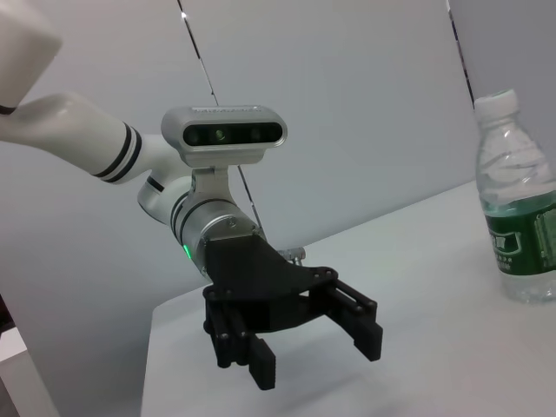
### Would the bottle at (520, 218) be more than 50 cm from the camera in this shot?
No

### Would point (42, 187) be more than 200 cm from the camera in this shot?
No

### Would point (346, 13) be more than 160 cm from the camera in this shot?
No

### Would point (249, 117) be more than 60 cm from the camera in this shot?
No

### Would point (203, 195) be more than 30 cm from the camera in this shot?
Yes

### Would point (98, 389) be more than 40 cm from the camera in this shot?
Yes

